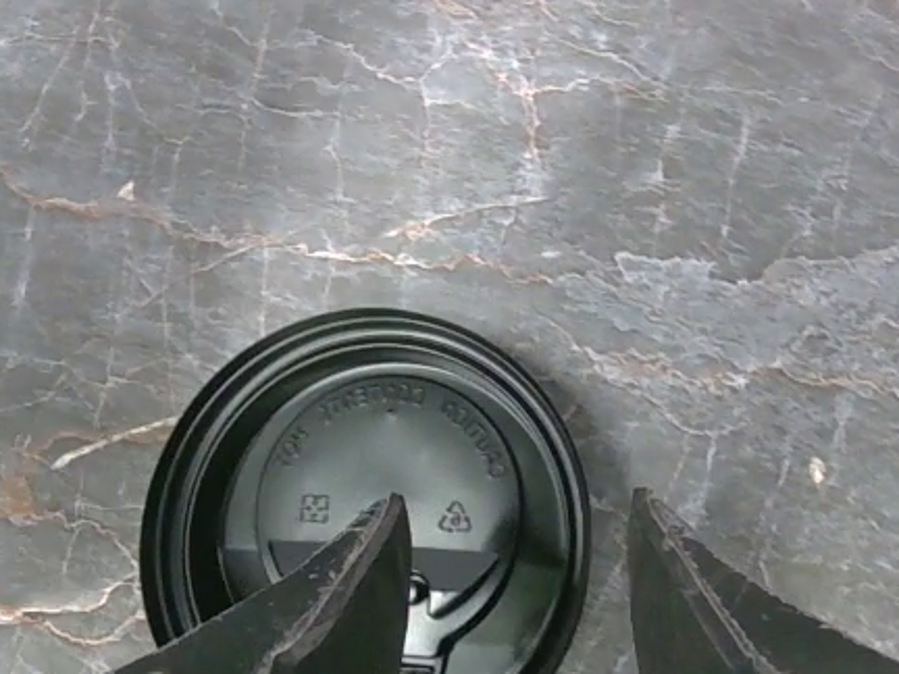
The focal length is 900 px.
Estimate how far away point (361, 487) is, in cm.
19.2
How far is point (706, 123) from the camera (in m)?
0.190
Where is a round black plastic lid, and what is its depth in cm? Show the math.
Location: (373, 404)
Edge pixels: (187, 412), (571, 638)
Span in the image = √((571 - 187)² + (638 - 412)²) = 446 px
Real span ≈ 9.2 cm
Depth = focal length × real span / span in the image = 900 × 9.2 / 446 = 18.6 cm
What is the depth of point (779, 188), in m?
0.187
